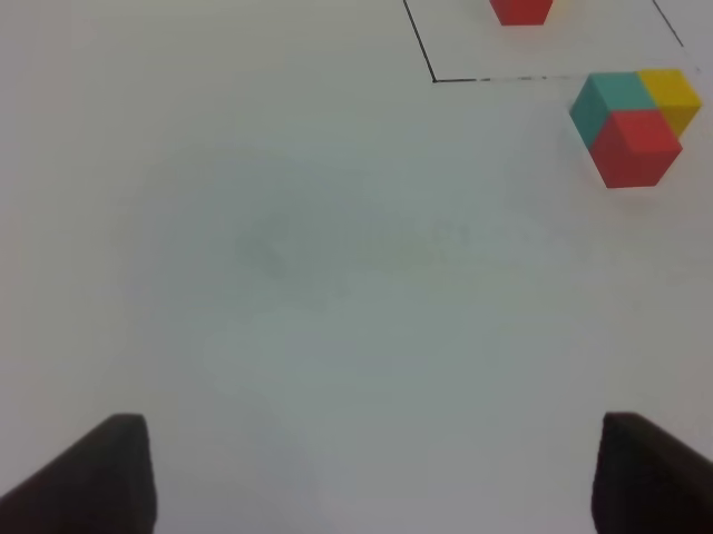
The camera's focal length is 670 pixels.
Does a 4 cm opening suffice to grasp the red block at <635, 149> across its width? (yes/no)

no

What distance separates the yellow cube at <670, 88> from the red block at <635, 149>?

6.7 cm

